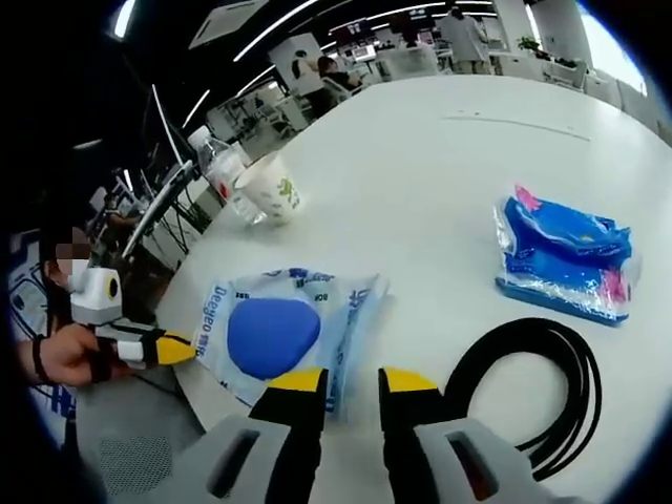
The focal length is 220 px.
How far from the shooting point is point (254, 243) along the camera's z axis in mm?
296

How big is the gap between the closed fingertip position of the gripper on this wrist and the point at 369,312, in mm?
31

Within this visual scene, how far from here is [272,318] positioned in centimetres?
18.3

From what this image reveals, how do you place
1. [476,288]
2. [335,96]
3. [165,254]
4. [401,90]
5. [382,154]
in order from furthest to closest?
[335,96] > [165,254] > [401,90] > [382,154] > [476,288]

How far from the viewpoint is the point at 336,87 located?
6.638 feet

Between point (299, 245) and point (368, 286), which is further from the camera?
point (299, 245)

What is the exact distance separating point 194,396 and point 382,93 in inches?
35.76

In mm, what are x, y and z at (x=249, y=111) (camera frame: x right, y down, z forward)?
(-2025, -3149, 3469)

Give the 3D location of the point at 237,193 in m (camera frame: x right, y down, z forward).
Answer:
(-0.156, -0.100, 0.279)

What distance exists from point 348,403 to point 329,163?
35.2cm

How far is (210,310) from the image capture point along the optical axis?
22.8 cm

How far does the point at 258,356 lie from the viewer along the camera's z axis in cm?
16.4

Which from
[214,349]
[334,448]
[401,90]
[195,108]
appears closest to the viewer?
[334,448]

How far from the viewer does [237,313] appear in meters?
0.203

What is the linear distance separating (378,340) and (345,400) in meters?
0.048

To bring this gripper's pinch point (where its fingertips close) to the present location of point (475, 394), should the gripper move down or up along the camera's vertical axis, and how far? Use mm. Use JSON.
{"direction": "down", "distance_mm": 23}

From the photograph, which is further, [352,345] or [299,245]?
[299,245]

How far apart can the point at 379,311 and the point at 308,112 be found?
3.986 meters

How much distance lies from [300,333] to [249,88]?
5255 millimetres

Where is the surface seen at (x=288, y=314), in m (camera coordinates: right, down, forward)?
(-0.050, 0.043, 0.180)

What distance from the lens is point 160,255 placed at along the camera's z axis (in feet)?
4.069

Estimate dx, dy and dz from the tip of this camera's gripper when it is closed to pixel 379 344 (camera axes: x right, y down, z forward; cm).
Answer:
(1.1, 0.1, 1.8)

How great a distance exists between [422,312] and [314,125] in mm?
674

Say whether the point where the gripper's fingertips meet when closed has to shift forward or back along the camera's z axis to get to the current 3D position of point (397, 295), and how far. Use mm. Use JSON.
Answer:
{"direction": "forward", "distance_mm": 35}

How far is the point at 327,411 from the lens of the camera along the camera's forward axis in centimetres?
12.8

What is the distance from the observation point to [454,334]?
0.128 metres

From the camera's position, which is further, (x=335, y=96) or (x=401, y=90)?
(x=335, y=96)
